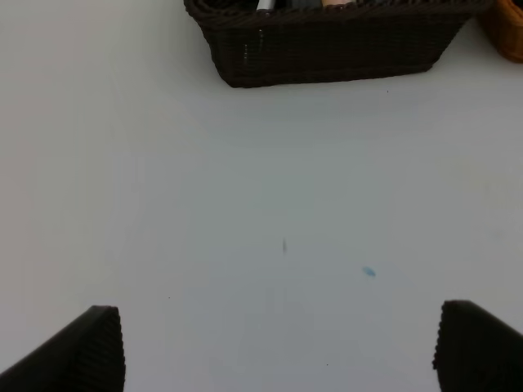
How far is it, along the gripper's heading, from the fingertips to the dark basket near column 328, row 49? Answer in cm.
41.1 cm
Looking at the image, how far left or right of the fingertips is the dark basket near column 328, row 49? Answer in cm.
right: 6.1 cm
